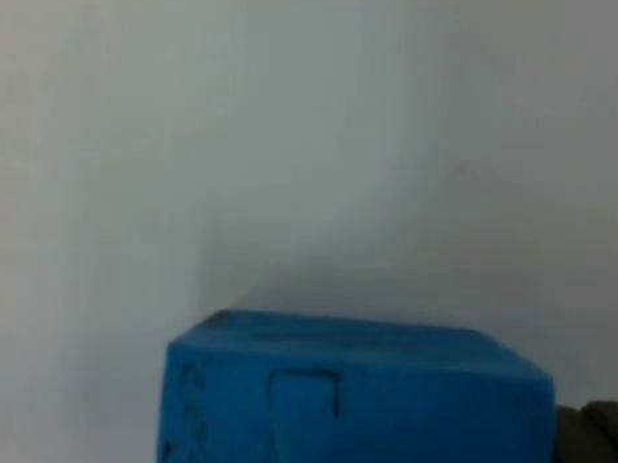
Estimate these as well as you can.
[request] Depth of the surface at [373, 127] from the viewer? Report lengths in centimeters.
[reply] 15.3 cm.
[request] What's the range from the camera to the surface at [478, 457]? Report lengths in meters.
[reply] 0.098 m.
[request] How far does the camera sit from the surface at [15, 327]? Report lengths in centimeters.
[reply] 15.6 cm.
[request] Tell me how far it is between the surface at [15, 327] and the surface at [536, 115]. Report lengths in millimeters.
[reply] 107 mm.
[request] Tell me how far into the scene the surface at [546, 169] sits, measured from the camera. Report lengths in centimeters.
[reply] 15.1 cm.
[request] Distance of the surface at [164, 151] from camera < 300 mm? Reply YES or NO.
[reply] YES.
